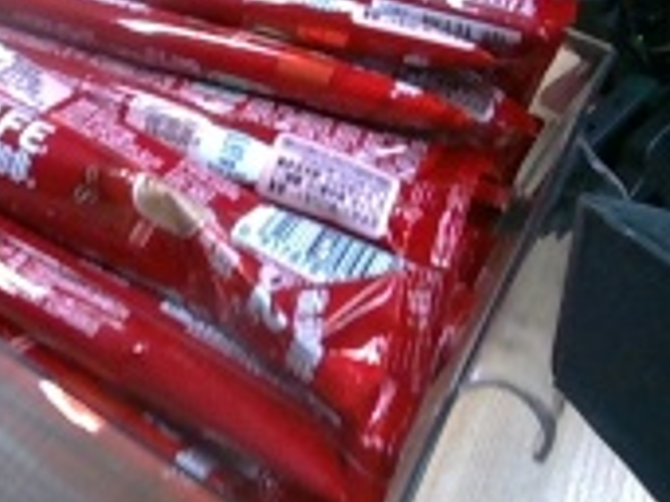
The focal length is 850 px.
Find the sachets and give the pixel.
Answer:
(107, 135)

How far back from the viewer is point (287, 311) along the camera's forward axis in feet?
0.424

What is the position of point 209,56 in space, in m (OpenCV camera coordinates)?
(-0.025, -0.038, 0.165)

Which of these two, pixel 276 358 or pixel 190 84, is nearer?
pixel 276 358

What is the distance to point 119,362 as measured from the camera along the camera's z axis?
0.128 metres

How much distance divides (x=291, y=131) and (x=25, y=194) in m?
0.054

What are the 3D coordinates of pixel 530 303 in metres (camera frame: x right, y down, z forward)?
(0.059, 0.016, 0.286)

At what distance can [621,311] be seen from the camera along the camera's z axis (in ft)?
0.312

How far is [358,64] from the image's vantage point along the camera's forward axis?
0.576 feet

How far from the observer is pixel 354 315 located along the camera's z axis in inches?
5.22

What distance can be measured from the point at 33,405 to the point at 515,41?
0.120 metres

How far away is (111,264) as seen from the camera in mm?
138

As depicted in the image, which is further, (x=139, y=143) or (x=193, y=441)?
(x=139, y=143)

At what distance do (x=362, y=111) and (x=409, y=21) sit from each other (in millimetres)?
25

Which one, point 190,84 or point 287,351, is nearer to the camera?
point 287,351

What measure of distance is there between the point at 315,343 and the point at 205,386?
0.058ft

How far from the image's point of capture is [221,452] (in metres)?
0.127

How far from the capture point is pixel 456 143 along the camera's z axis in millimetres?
170
